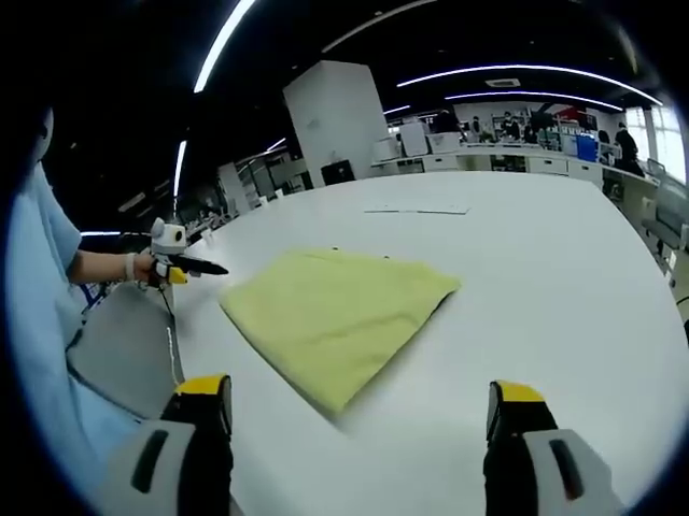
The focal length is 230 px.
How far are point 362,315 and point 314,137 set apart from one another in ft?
11.01

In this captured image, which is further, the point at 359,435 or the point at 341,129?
the point at 341,129

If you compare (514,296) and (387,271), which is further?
(387,271)

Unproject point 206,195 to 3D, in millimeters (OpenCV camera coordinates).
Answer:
(-3753, -1973, 4508)

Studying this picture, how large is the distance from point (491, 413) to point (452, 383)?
81mm

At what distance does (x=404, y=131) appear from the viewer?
2.13 meters

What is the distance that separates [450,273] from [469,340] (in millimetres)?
114

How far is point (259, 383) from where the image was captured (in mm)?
198

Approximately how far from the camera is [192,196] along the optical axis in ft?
13.97

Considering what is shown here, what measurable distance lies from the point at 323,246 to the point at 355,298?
0.739ft

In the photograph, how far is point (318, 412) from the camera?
15.9 cm

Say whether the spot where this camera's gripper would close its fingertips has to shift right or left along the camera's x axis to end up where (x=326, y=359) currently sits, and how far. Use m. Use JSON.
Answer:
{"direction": "left", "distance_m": 0.040}

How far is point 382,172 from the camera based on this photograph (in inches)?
111.68

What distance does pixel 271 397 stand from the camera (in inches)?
7.10

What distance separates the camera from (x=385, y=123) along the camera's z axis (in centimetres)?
296.6

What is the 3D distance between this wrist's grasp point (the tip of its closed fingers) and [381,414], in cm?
5.4

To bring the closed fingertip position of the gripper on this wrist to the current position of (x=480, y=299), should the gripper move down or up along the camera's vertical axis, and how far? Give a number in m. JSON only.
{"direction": "up", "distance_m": 0.028}

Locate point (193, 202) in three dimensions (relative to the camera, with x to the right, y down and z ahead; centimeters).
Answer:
(-401.0, -175.6, 431.3)

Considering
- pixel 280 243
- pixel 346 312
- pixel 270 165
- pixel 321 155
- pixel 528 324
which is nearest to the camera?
pixel 528 324

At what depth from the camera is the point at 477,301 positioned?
21.7 centimetres

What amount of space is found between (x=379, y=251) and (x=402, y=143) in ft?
8.01

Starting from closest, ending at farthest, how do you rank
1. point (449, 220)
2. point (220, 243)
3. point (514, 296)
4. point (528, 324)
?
point (528, 324), point (514, 296), point (449, 220), point (220, 243)

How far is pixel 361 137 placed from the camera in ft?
8.93

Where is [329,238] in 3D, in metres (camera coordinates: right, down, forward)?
(-0.061, -0.082, 0.515)

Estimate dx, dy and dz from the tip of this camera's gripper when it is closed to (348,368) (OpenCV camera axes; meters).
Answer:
(-0.019, 0.030, 0.064)

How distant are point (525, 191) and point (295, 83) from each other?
358.6cm

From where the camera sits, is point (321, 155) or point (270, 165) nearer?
point (321, 155)
